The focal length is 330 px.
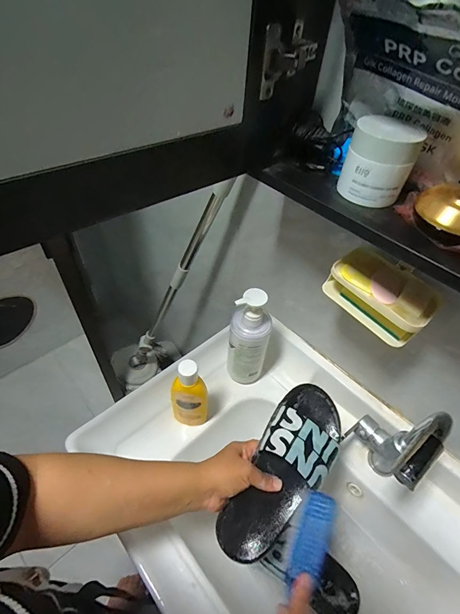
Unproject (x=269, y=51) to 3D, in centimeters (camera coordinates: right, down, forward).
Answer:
(3.9, -24.8, 31.9)

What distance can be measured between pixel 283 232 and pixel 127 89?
400 mm

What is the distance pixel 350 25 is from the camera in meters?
0.321

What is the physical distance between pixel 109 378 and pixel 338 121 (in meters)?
1.194

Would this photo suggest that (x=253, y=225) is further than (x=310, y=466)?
Yes

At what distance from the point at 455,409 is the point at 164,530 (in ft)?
1.651

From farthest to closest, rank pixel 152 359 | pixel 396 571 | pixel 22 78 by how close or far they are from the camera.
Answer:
pixel 152 359 > pixel 396 571 > pixel 22 78

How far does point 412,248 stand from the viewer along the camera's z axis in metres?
0.330

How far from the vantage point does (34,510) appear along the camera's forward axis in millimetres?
333

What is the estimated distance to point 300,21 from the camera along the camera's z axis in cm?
35.6

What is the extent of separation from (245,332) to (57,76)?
18.54 inches

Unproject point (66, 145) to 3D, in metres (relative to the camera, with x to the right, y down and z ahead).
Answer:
(-0.131, -0.129, 0.263)

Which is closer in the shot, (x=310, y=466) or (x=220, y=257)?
(x=310, y=466)

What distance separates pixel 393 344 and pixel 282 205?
0.305 metres

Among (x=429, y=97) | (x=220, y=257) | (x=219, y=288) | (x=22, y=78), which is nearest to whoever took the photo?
(x=22, y=78)

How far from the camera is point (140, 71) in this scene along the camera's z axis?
27.0 centimetres

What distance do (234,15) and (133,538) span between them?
2.134 ft

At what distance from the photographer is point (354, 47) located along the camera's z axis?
1.132ft

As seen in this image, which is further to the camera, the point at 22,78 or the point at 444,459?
the point at 444,459

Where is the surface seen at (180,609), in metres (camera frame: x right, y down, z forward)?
(-0.068, 0.415, 0.450)

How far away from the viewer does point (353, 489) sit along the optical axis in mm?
621

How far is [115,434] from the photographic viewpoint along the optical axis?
2.029 feet

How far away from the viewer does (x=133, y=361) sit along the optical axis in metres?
1.262
